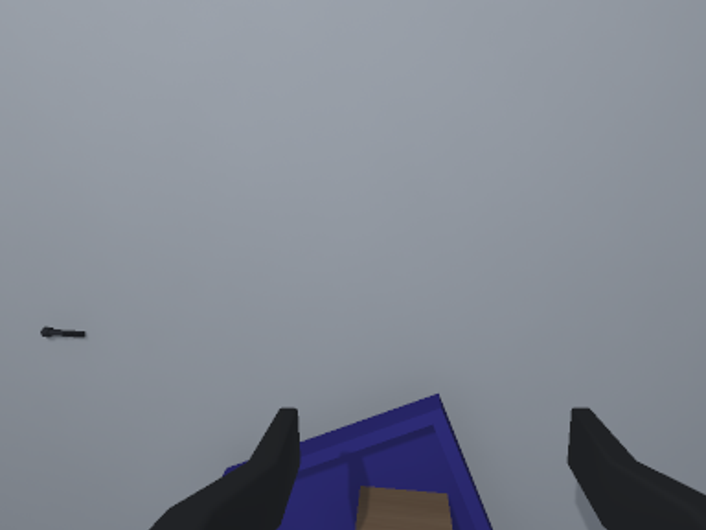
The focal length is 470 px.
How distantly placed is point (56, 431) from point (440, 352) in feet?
0.627

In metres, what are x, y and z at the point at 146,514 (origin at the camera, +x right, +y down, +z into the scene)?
(-0.103, 0.126, 0.251)

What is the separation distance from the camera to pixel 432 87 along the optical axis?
0.191 meters

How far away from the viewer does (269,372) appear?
0.746 ft

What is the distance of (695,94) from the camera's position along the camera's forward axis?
18.1 cm

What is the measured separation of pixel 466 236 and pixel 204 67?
131 millimetres

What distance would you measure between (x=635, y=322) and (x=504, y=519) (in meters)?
0.119

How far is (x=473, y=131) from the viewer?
0.194 metres

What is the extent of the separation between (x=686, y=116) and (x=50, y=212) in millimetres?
278

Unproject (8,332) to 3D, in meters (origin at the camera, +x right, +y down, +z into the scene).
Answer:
(-0.158, 0.031, 0.235)

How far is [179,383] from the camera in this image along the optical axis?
0.233 m

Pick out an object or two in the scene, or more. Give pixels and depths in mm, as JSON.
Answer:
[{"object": "tray", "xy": [381, 466], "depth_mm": 230}, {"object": "bolt", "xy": [61, 332], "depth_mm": 229}, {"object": "block", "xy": [403, 518], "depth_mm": 212}]

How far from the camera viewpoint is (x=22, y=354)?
237mm

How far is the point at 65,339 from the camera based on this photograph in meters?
0.233

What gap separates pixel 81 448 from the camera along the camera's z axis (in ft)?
0.806
